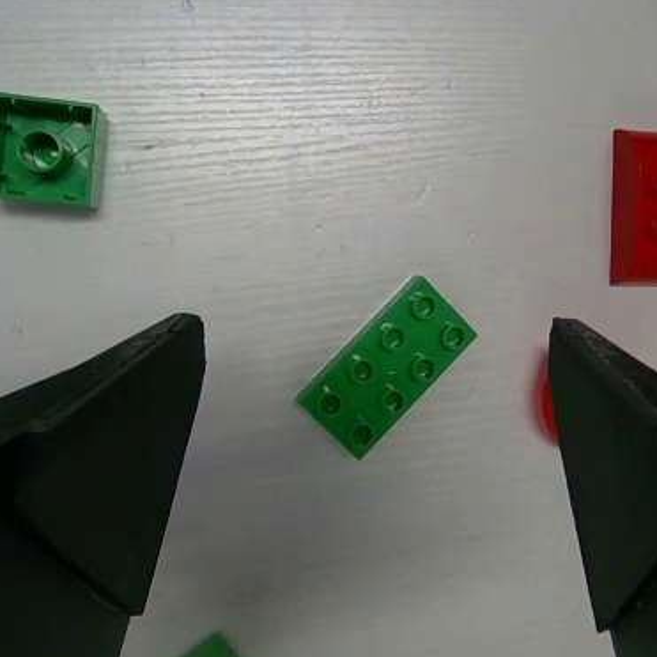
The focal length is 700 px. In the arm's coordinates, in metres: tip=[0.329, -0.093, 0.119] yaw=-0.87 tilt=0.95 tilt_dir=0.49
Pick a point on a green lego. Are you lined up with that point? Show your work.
Green lego: pixel (385, 371)
Spot straight below the gripper: (302, 310)
Gap right in the picture ≈ 0.029 m
Gap up in the picture ≈ -0.022 m
Picture right, in the arm's axes = (cos(yaw), sin(yaw)) = (cos(-0.87), sin(-0.87)) = (0.645, -0.764)
Picture up, in the arm's axes = (-sin(yaw), cos(yaw)) = (0.764, 0.645)
Move = gap right * picture right + gap up * picture up = 0.029 * (0.645, -0.764) + (-0.022) * (0.764, 0.645) = (0.002, -0.036) m
Goal = tip + move = (0.329, -0.093) + (0.002, -0.036) = (0.331, -0.129) m
Distance to move = sqrt(0.002^2 + (-0.036)^2) = 0.036 m
Lined up (within 0.02 m)? 0.036 >= 0.02, so no
